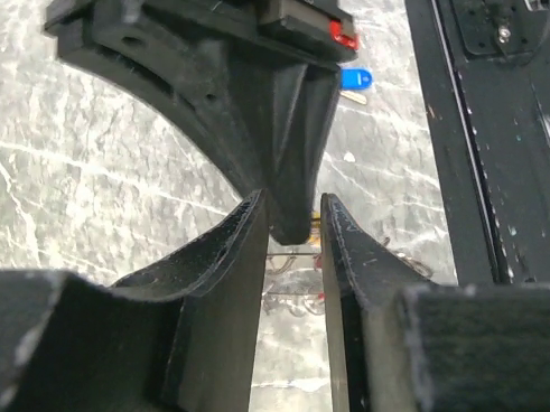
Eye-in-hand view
With 50 cm more along my pointing direction, would I still be short of the blue-tagged key?
a. No
b. Yes
Answer: a. No
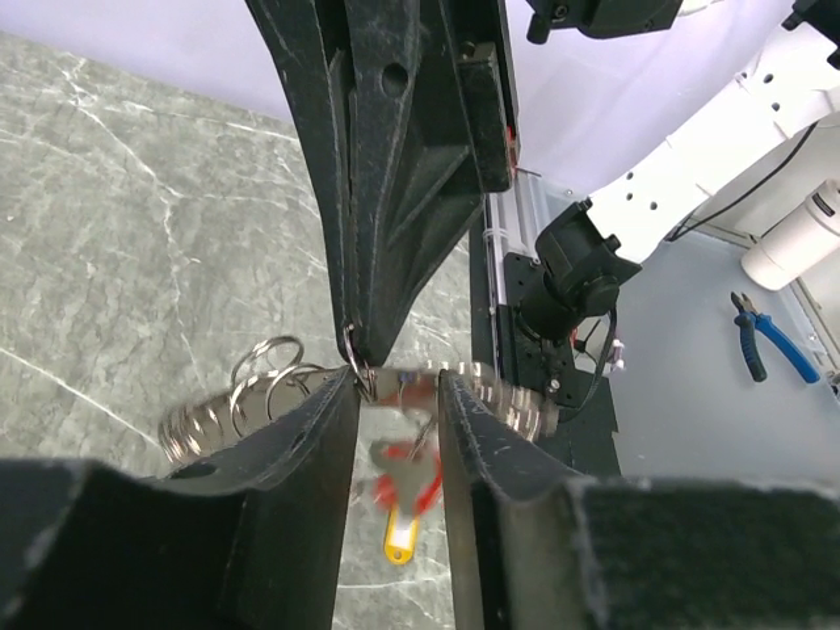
With 6 cm more along my pointing direction, would I still be short of the yellow tag?
a. No
b. Yes
Answer: a. No
